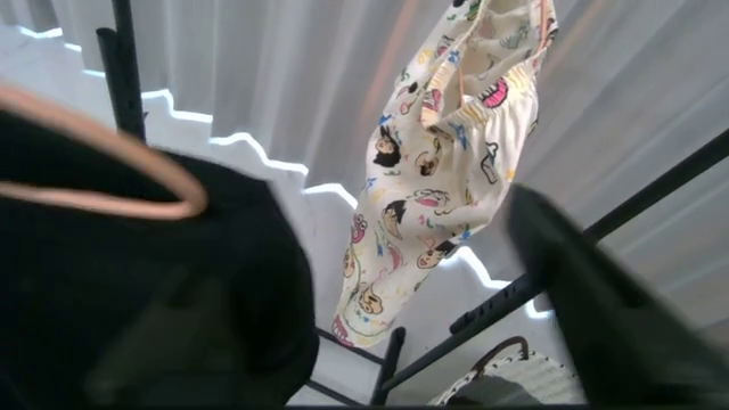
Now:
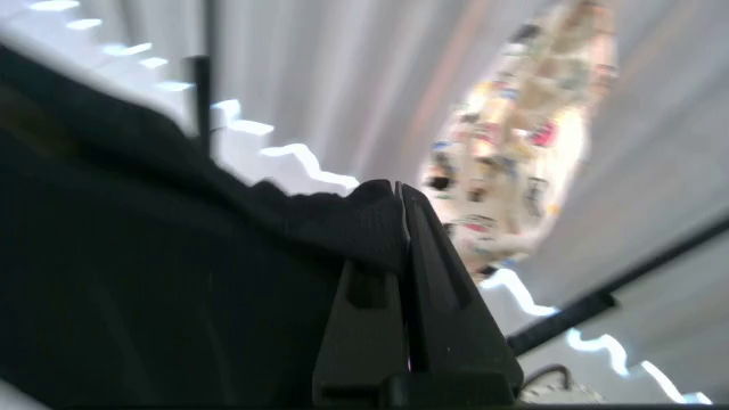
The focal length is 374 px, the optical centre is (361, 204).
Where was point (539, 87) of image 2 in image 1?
[482, 48]
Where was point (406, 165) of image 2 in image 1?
[357, 150]
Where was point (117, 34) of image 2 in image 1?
[27, 18]
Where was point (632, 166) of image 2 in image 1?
[576, 138]
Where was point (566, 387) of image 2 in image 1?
[525, 357]
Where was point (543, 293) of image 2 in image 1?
[500, 266]
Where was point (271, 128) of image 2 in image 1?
[212, 118]
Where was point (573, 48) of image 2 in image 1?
[514, 5]
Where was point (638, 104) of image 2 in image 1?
[579, 75]
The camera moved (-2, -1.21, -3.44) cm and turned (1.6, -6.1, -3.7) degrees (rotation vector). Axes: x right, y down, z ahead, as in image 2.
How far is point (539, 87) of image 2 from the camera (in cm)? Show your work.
Same point in image 1: (482, 48)
Lens distortion: small
Without the rotation = (482, 48) rotated by (-1.6, 6.1, 3.7) degrees = (536, 63)
Parallax in y = 63 - 87 = -24 px
Pixels from centre = 63 - 204 = -141 px
Depth = (focal length × move down - pixels from centre × move ahead) / parallax = (374 × (-1.21) - (-141) × (-3.44)) / (-24) = (-452.54 - 485.04) / (-24) = -937.58 / (-24) = 39.1 cm
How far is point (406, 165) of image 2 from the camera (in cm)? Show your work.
Same point in image 1: (357, 150)
Lens distortion: small
Without the rotation = (357, 150) rotated by (-1.6, 6.1, 3.7) degrees = (400, 162)
Parallax in x = 400 - 406 = -6 px, too small to triangulate
Depth ≈ 126.1 cm
